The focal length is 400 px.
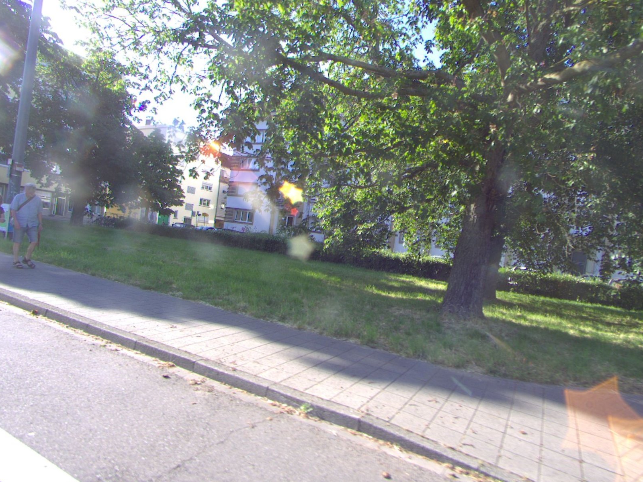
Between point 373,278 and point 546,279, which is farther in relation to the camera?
point 546,279

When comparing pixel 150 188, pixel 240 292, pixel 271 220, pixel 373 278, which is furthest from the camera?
pixel 271 220

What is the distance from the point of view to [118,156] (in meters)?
24.1

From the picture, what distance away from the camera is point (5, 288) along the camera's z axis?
7104 mm

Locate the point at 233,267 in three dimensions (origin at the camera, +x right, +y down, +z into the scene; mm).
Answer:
(-2822, 843, 13043)

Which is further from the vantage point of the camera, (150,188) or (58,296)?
(150,188)

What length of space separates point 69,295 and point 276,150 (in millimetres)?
4826

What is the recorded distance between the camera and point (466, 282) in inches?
326

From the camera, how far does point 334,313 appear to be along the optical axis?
7.57m

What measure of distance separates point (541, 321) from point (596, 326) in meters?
1.60

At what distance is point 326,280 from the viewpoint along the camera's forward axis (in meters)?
14.2

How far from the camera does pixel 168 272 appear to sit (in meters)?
10.2

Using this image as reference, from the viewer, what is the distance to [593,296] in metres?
18.0

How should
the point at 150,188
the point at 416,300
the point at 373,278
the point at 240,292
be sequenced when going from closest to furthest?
the point at 240,292, the point at 416,300, the point at 373,278, the point at 150,188

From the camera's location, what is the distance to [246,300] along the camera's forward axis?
7.66m

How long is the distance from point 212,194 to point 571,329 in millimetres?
69337

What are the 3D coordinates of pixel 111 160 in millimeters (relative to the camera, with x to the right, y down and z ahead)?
(-12648, -4704, 25038)

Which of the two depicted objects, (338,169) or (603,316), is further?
(603,316)

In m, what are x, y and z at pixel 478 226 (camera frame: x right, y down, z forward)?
(3.39, -0.30, 8.36)

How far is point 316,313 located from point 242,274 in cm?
537

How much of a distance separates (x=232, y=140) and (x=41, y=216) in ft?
15.8

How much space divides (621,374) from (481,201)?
405 cm

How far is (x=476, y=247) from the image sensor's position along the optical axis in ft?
27.2
